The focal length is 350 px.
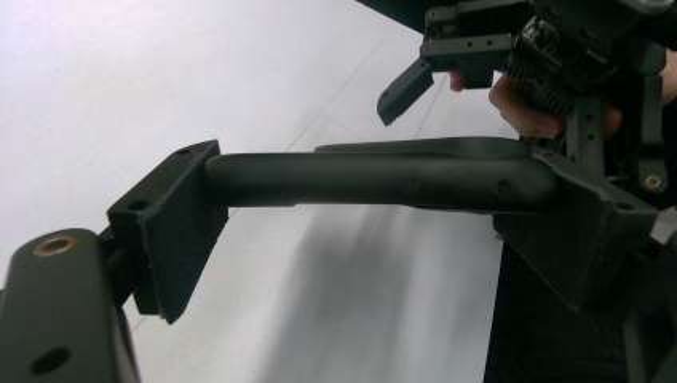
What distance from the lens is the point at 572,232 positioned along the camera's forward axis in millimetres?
78

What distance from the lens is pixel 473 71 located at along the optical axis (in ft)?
0.645

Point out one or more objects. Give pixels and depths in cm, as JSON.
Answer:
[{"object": "slab", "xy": [376, 176], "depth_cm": 8.4}]

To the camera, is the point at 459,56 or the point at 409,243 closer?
the point at 459,56

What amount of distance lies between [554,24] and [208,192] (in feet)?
0.610

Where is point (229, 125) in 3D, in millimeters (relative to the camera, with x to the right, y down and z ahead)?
(-92, -56, 292)

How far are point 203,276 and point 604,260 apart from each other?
0.204 metres

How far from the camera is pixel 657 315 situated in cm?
6.5

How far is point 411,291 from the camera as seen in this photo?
250mm

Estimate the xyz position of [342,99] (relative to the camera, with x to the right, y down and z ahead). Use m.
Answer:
(0.004, -0.094, 0.353)

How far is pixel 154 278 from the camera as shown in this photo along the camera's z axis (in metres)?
0.074

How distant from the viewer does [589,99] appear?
0.551 feet

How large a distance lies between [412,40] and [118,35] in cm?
34.1

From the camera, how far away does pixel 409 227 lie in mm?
283

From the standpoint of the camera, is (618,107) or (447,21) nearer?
(618,107)

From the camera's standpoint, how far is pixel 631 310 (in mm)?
70

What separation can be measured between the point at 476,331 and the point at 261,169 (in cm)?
22.2

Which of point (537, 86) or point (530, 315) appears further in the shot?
point (530, 315)
